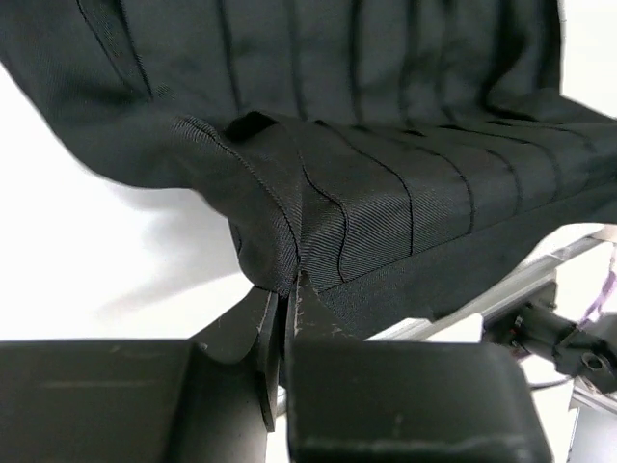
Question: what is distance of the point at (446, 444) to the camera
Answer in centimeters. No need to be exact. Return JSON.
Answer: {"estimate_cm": 3}

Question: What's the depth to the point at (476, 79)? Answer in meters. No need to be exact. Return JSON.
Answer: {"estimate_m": 0.32}

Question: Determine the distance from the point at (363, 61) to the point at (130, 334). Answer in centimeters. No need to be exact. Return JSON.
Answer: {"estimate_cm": 23}

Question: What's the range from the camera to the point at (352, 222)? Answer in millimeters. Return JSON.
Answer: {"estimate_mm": 157}

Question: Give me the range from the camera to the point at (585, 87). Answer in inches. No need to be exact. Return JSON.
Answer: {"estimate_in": 19}

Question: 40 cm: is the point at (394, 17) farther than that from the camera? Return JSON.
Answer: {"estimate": false}

